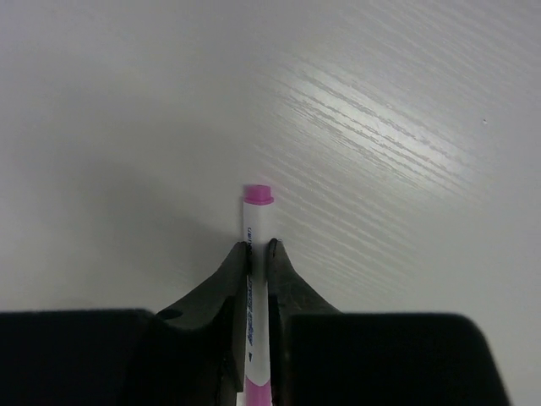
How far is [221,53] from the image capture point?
0.444 feet

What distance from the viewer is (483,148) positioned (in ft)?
0.501

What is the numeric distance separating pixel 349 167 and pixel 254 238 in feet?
0.172

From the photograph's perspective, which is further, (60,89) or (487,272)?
(487,272)

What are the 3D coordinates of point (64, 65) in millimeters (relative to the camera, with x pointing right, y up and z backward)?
(-82, 55, -131)

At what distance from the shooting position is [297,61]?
0.138 metres

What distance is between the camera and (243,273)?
0.341ft

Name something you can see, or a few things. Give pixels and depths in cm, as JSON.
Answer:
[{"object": "thin white pen", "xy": [256, 224], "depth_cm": 14.5}]

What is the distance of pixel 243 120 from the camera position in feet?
0.463

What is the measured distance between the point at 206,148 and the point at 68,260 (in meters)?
0.079

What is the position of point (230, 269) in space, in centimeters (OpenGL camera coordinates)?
(-1.3, -2.1, -10.8)

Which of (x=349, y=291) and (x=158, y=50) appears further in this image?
(x=349, y=291)

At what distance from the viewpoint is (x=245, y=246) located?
13.6 centimetres

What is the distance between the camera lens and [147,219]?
0.145 metres

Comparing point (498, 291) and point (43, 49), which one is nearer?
point (43, 49)

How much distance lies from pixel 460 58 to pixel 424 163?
0.047 meters

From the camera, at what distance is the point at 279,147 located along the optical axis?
144 mm

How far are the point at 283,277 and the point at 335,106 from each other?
0.081 metres
